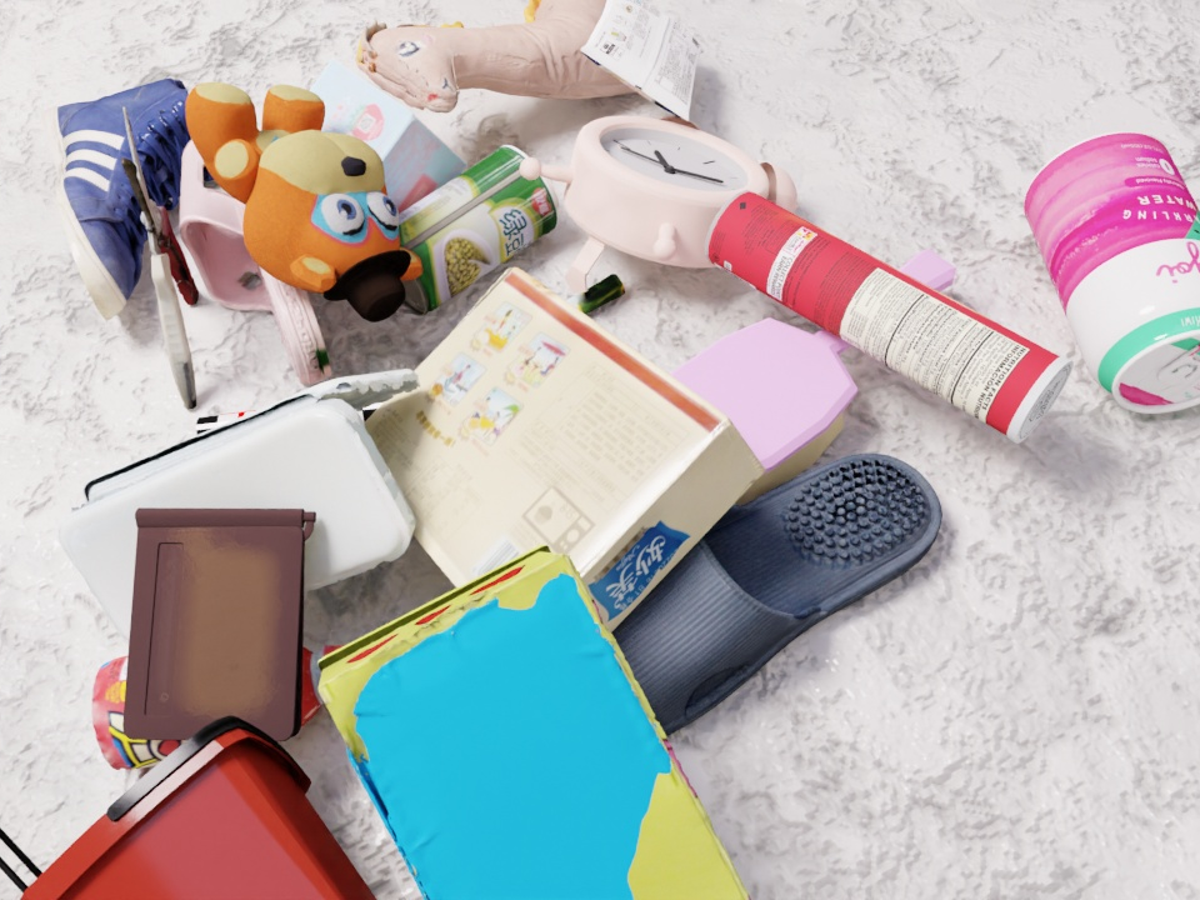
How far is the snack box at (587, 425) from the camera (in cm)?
62.8
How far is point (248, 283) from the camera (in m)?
0.754
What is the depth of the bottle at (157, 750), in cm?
61.3
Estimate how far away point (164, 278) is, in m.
0.728
